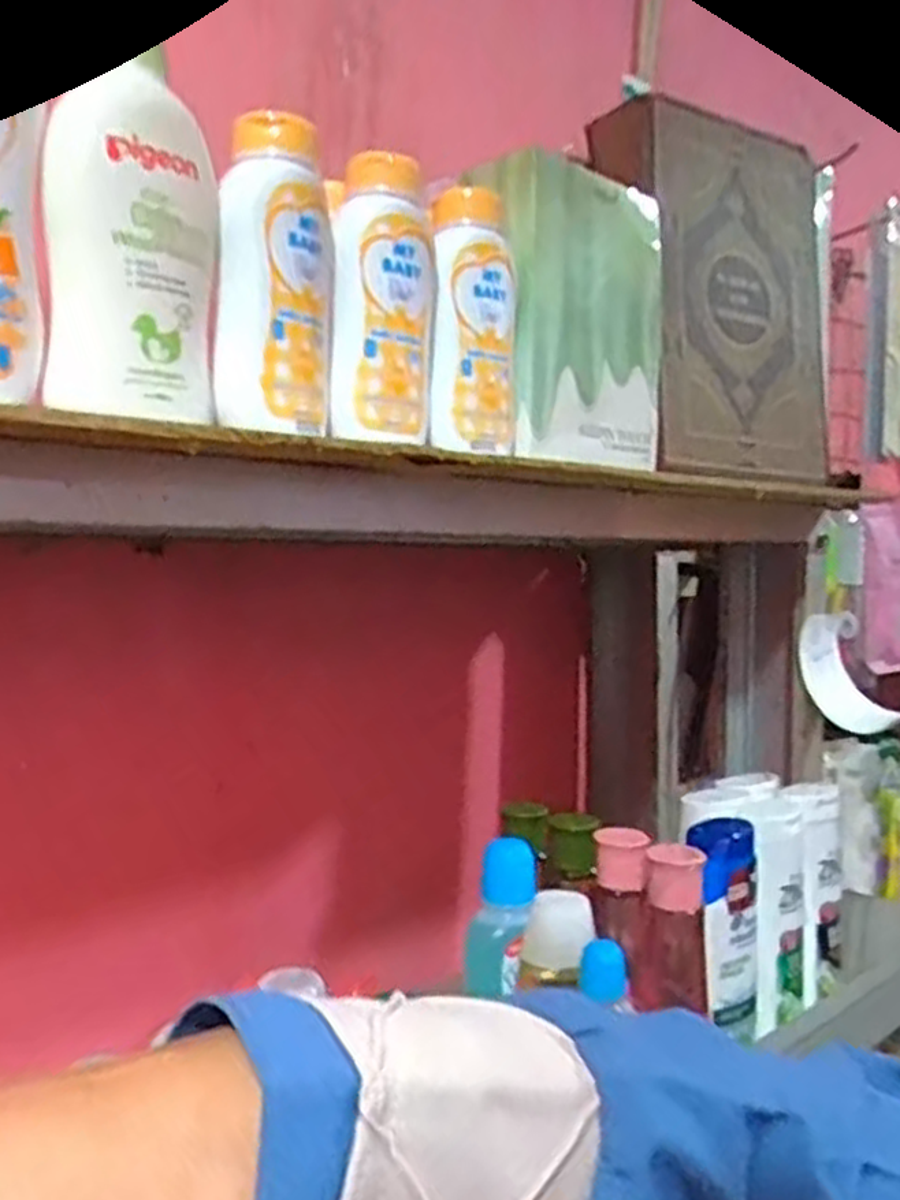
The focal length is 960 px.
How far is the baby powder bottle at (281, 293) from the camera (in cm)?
37.5
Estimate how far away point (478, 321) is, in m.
0.422
